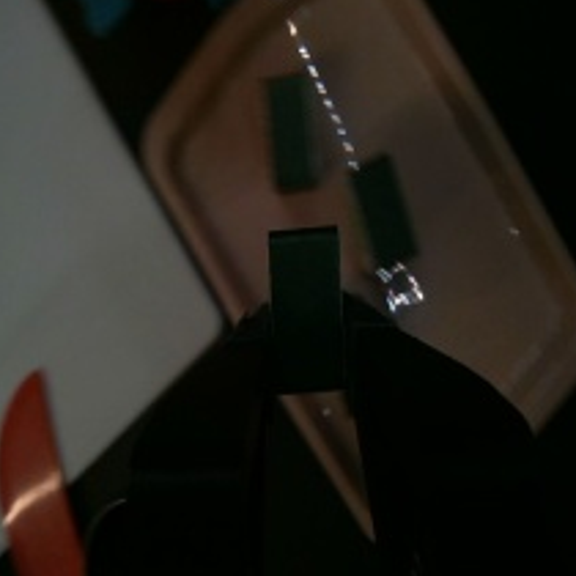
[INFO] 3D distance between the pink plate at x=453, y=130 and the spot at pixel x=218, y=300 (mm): 145
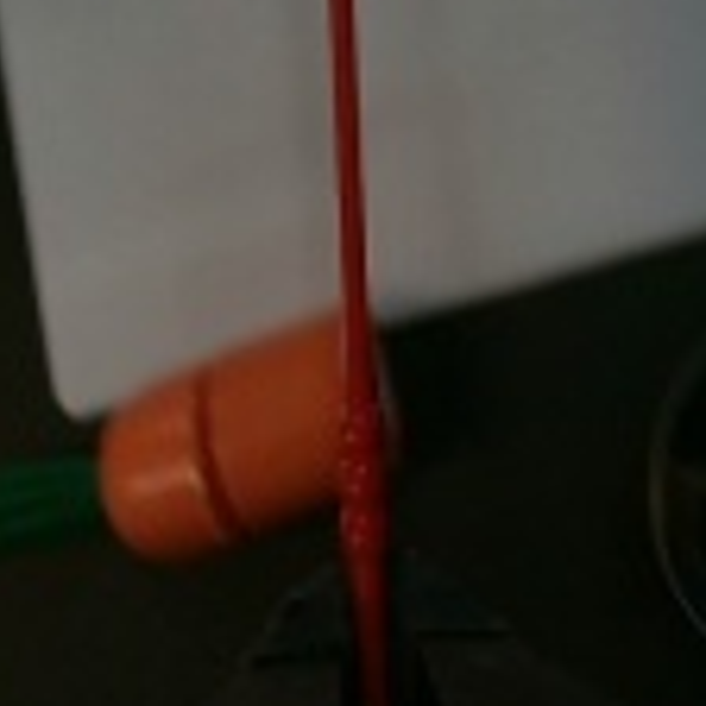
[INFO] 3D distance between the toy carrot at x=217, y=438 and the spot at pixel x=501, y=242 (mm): 80
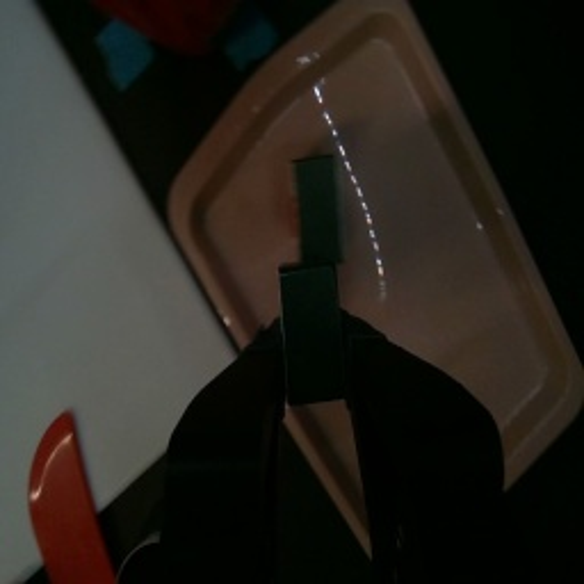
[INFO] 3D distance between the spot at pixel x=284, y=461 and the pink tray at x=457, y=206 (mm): 157
